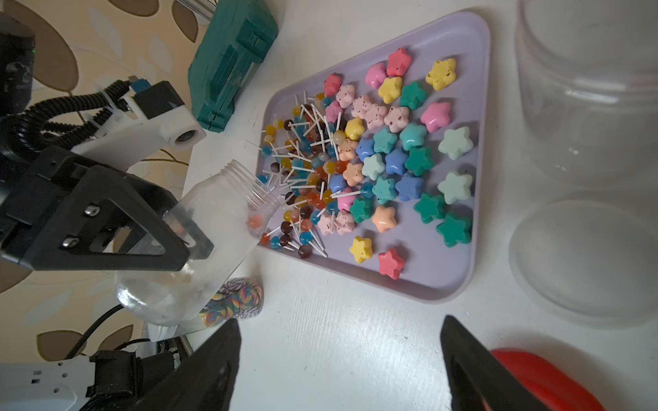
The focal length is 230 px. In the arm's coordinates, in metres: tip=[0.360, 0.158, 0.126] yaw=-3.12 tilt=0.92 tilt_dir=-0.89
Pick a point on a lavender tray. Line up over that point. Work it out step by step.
Lavender tray: at (431, 277)
Going straight down, the gripper lands at: (426, 296)
Error right in the picture ≈ 0.002 m
Error up in the picture ≈ 0.014 m
Picture right, in the arm's axes = (cos(yaw), sin(yaw)) = (cos(-3.12), sin(-3.12)) = (-1.000, -0.022)
Picture up, in the arm's axes = (-sin(yaw), cos(yaw)) = (0.022, -1.000)
Move = error right × picture right + error up × picture up = 0.002 × (-1.000, -0.022) + 0.014 × (0.022, -1.000) = (-0.002, -0.014) m
Goal = tip + move = (0.360, 0.158) + (-0.002, -0.014) = (0.358, 0.144) m
Distance to move = √((-0.002)² + (-0.014)²) = 0.014 m
Lined up before moving (within 0.02 m)? 0.014 < 0.02, so yes
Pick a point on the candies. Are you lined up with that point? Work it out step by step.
Candies: at (353, 175)
Going straight down, the gripper lands at: (426, 296)
Error right in the picture ≈ -0.061 m
Error up in the picture ≈ 0.103 m
Picture right, in the arm's axes = (cos(yaw), sin(yaw)) = (cos(-3.12), sin(-3.12)) = (-1.000, -0.022)
Picture up, in the arm's axes = (-sin(yaw), cos(yaw)) = (0.022, -1.000)
Move = error right × picture right + error up × picture up = -0.061 × (-1.000, -0.022) + 0.103 × (0.022, -1.000) = (0.063, -0.102) m
Goal = tip + move = (0.360, 0.158) + (0.063, -0.102) = (0.423, 0.056) m
Distance to move = √(0.063² + (-0.102)²) = 0.120 m
Lined up (within 0.02 m)? 0.120 ≥ 0.02, so no
